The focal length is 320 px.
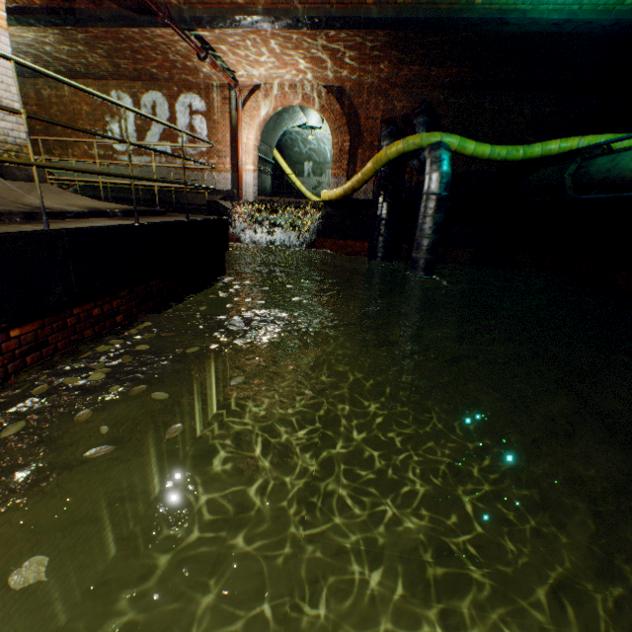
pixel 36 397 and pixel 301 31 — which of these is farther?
pixel 301 31

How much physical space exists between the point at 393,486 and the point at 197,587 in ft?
13.9

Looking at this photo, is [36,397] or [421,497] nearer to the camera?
[36,397]

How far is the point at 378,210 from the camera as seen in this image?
984 cm

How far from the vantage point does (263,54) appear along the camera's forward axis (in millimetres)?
10070

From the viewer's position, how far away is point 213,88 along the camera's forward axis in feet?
39.7

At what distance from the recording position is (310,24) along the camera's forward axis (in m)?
7.30

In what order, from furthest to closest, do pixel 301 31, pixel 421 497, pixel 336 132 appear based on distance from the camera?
pixel 336 132 → pixel 301 31 → pixel 421 497

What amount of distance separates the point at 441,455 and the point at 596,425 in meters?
4.15

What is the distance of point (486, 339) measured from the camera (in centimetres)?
1152

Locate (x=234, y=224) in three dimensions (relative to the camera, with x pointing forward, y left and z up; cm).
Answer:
(1132, 292, 327)

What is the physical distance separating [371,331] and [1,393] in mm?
9465

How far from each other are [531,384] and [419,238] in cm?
663

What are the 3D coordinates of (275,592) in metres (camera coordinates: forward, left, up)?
(4.68, 0.61, -4.10)

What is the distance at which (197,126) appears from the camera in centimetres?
1261

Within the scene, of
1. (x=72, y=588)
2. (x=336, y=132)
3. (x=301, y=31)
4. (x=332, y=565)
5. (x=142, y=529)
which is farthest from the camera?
(x=336, y=132)

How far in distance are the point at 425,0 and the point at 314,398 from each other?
9.69 meters

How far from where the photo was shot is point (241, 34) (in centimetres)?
876

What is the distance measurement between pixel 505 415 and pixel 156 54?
1600 cm

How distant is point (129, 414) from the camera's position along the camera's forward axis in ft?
14.1

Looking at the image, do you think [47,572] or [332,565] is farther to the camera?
[332,565]

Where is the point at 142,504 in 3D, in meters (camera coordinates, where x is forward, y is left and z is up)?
(4.81, 2.64, -2.86)

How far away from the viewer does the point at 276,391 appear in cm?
918
